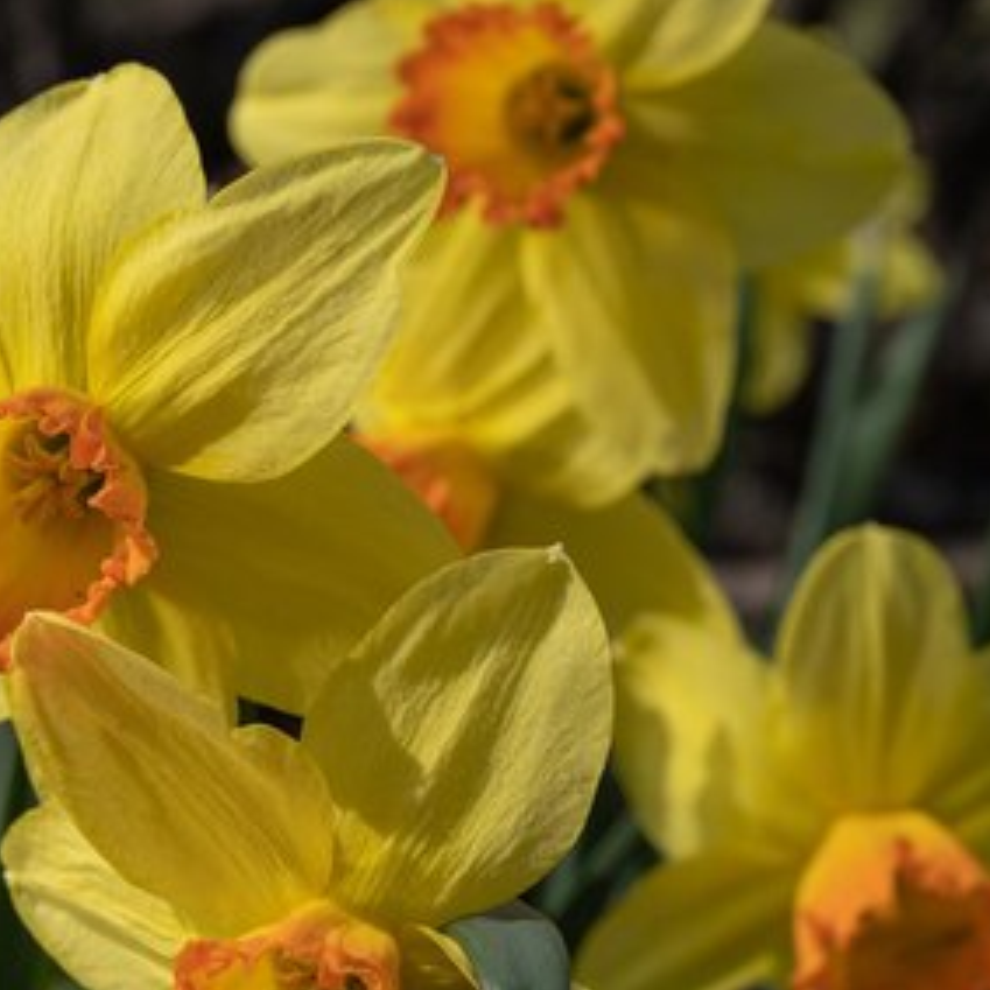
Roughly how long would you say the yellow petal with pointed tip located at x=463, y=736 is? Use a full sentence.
At full length, the yellow petal with pointed tip located at x=463, y=736 measures close to 3.8 centimetres.
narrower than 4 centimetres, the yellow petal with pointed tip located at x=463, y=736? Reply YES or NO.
YES
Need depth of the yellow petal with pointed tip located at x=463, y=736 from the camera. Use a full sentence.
Measured from the camera, the yellow petal with pointed tip located at x=463, y=736 is 33.5 centimetres away.
